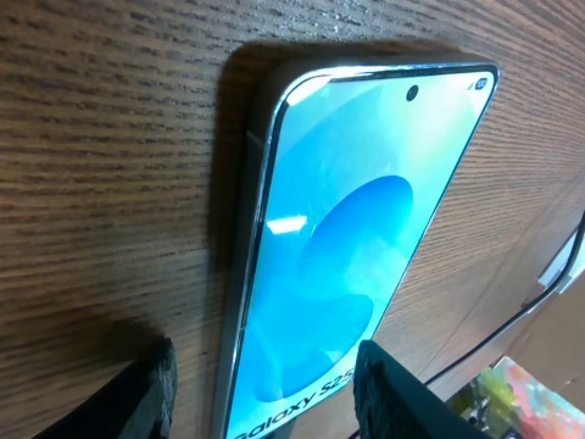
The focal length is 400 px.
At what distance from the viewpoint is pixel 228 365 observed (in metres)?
0.104

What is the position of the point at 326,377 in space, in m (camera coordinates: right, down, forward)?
(0.013, 0.061, 0.154)

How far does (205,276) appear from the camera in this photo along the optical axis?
0.287 feet

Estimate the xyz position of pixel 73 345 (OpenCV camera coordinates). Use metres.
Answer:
(-0.043, 0.025, 0.074)

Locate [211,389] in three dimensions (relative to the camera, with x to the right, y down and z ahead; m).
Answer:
(-0.025, 0.053, 0.120)

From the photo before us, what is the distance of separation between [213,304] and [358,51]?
65mm

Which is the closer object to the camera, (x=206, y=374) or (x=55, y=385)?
(x=55, y=385)

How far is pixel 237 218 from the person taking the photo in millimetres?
80

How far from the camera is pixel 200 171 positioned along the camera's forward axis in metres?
0.070

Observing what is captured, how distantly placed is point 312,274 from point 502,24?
81 mm

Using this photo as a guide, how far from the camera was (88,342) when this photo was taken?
0.076 meters

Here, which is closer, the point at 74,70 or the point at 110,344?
the point at 74,70

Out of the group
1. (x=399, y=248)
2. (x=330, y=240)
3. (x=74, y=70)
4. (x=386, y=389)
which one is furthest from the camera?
(x=399, y=248)

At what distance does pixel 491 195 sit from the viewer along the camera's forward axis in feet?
0.589

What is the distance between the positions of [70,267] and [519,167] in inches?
7.24

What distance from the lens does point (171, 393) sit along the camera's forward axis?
0.295 feet

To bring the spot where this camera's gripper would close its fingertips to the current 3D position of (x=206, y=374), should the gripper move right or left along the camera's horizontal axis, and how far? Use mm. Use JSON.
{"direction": "left", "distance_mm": 19}

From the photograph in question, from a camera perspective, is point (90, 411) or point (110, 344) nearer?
point (90, 411)

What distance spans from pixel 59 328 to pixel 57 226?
0.023 m

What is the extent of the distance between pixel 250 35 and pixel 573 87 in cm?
15.9

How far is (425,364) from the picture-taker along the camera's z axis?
329 mm

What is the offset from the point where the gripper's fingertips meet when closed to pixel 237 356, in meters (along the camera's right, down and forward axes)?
(-0.008, 0.001, 0.006)

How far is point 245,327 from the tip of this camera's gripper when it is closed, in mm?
10

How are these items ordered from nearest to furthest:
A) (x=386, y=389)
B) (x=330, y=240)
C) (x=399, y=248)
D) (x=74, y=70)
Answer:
(x=74, y=70)
(x=386, y=389)
(x=330, y=240)
(x=399, y=248)

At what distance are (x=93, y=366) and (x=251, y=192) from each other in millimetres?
51

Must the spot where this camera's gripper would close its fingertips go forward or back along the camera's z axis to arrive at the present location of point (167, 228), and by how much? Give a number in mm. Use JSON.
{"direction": "back", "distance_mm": 22}

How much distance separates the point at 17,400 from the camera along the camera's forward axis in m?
0.073
